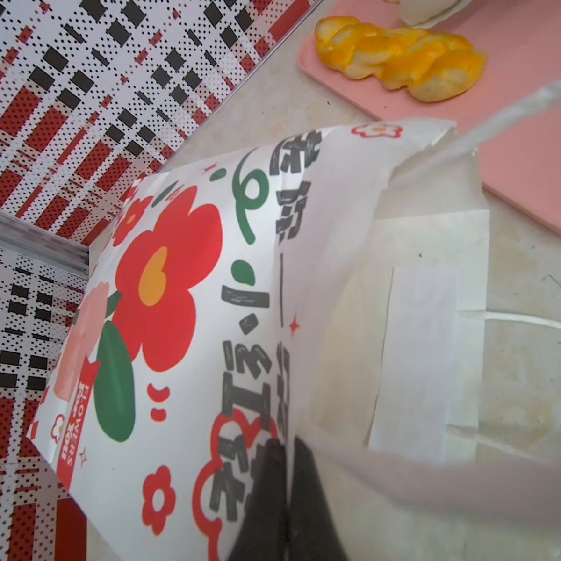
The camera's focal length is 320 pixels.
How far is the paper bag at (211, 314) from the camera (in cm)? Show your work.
Actual span ≈ 19.1 cm
Edge pixels: (99, 532), (306, 133)
Span in pixels = sqrt((306 - 99)^2 + (532 - 133)^2) = 449 px
Distance = focal length * actual span / span in pixels = 320 * 19.1 / 449 = 13.6 cm
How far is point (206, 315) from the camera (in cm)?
14.0
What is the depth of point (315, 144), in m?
0.138
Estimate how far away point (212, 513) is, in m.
0.114
